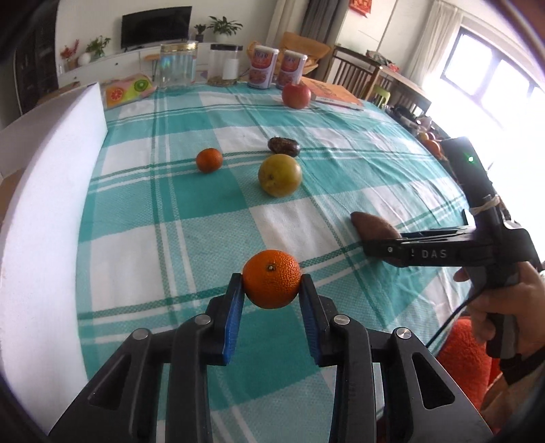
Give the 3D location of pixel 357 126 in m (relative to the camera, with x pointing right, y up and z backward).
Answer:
(0.219, 0.249, -0.455)

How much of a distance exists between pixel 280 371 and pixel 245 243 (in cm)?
12.1

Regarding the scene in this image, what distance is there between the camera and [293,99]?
1.322 ft

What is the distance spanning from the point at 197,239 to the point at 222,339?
0.137 m

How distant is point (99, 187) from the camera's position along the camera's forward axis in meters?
0.195

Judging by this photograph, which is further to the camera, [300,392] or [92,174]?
[92,174]

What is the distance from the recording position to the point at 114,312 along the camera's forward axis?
0.130 meters

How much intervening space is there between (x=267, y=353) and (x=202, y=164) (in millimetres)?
207

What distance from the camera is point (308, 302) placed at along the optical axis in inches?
3.57

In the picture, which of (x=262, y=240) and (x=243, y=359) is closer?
(x=243, y=359)

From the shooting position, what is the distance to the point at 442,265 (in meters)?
0.119

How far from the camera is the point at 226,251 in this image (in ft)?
0.624

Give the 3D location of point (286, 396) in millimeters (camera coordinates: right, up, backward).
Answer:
(13, -134, -125)

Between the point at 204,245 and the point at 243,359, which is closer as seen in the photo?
the point at 243,359

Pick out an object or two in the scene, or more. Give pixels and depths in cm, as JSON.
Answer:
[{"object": "dark fruit", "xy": [283, 147], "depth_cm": 26.9}, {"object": "tabletop", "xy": [341, 164], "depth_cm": 32.5}, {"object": "book", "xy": [336, 94], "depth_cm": 53.1}, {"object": "orange", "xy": [271, 284], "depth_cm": 10.6}]

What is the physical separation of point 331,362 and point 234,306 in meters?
0.047

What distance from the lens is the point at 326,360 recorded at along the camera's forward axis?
0.062 meters

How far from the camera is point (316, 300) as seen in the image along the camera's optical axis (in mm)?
89
